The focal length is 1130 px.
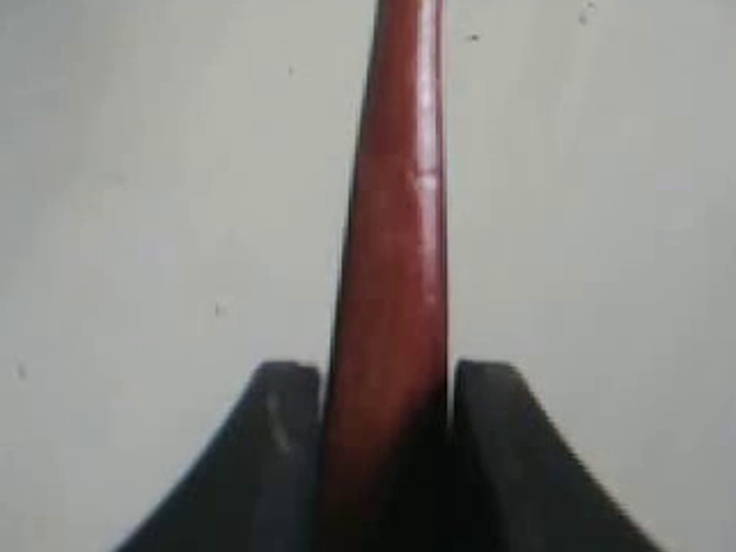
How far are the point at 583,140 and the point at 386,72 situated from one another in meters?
0.281

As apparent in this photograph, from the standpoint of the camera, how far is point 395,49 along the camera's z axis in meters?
0.117

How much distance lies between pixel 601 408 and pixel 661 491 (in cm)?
9.6

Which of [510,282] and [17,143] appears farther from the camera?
[510,282]

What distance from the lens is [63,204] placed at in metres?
0.278

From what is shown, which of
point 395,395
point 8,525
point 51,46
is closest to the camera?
point 395,395

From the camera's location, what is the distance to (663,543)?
1.903 feet

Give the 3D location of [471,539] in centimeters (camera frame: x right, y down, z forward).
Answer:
(0.9, 2.2, 10.0)

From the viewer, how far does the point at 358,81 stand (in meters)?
0.313

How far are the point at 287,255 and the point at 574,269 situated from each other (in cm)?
13.5

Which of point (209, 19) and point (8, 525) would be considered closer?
point (209, 19)

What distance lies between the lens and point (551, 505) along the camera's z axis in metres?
0.090

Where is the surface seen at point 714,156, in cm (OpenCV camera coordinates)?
(13.6, -4.7, 44.1)

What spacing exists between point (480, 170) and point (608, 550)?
0.285 m

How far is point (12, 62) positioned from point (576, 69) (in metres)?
0.189

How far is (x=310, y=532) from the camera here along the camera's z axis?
10.2 cm

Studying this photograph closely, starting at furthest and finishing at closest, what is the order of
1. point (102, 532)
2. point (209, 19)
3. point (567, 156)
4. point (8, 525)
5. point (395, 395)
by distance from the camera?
1. point (567, 156)
2. point (102, 532)
3. point (8, 525)
4. point (209, 19)
5. point (395, 395)

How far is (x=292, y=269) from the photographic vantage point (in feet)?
1.098

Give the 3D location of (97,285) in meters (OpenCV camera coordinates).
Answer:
(-0.070, 0.002, 0.296)

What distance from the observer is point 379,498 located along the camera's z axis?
4.19 inches

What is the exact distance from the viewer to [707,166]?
0.441 metres

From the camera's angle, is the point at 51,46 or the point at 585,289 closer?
the point at 51,46

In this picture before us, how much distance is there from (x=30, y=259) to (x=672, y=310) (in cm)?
29.0
